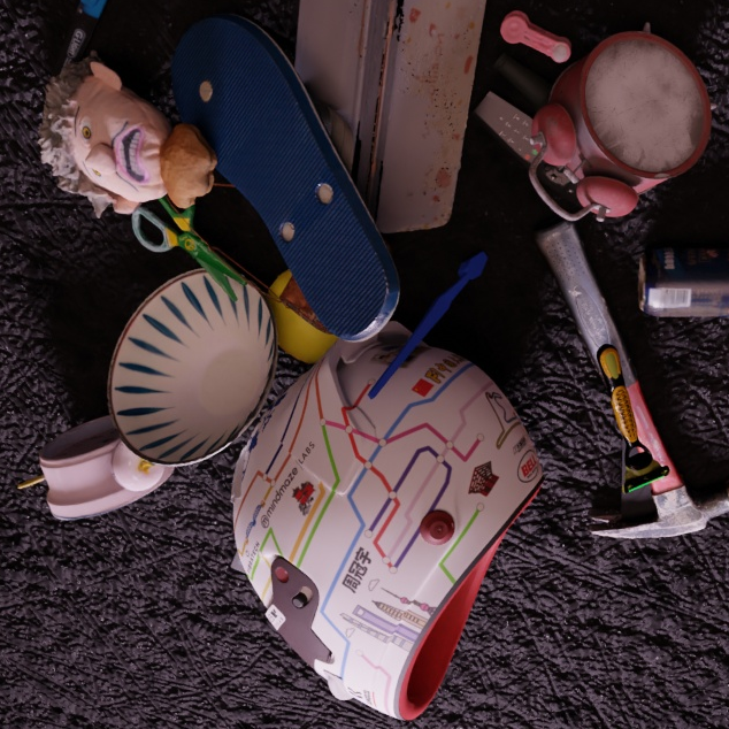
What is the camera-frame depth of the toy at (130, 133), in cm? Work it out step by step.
Opposite edges: (47, 84), (206, 194)
Actual size across the line of sight ≈ 15.2 cm
Size in pixels = √((206 − 47)² + (194 − 84)²) = 193 px
Focal length ≈ 1060 px
Depth = focal length × actual size / size in pixels = 1060 × 15.2 / 193 = 83.5 cm
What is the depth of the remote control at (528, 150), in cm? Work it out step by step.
Opposite edges: (485, 94), (577, 212)
Actual size across the line of sight ≈ 11.9 cm
Size in pixels = √((577 − 485)² + (212 − 94)²) = 150 px
Depth = focal length × actual size / size in pixels = 1060 × 11.9 / 150 = 84.1 cm
